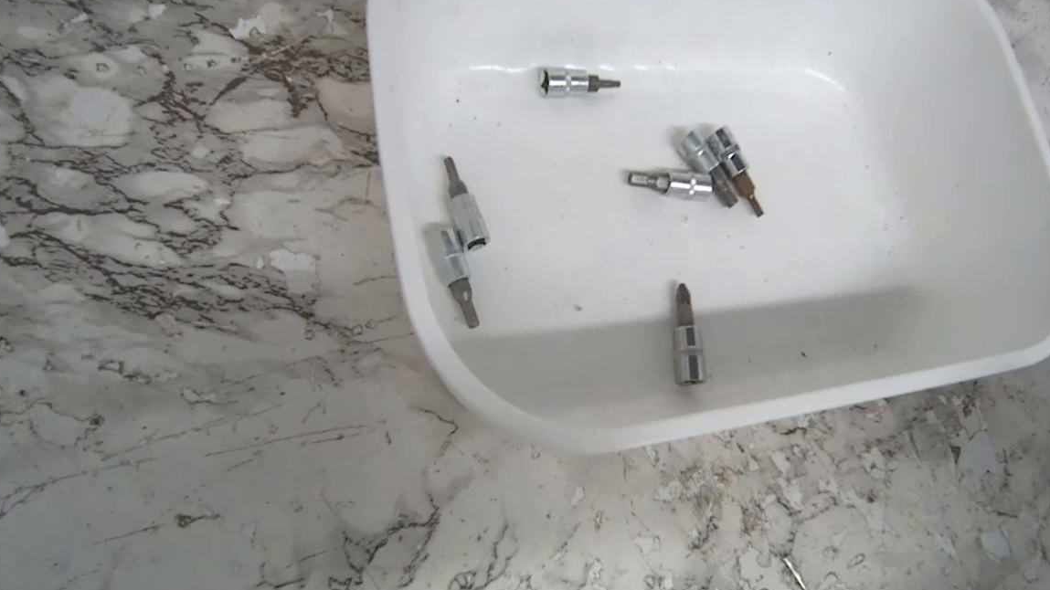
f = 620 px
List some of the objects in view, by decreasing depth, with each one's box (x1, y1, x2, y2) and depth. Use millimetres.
- silver screwdriver bit socket: [677, 130, 739, 207], 257 mm
- silver screwdriver bit socket: [707, 127, 763, 216], 256 mm
- silver screwdriver bit socket: [626, 170, 714, 200], 253 mm
- silver screwdriver bit socket: [539, 68, 621, 98], 244 mm
- silver screwdriver bit socket: [673, 283, 707, 385], 238 mm
- silver screwdriver bit socket: [426, 224, 479, 329], 222 mm
- silver screwdriver bit socket: [444, 156, 488, 250], 220 mm

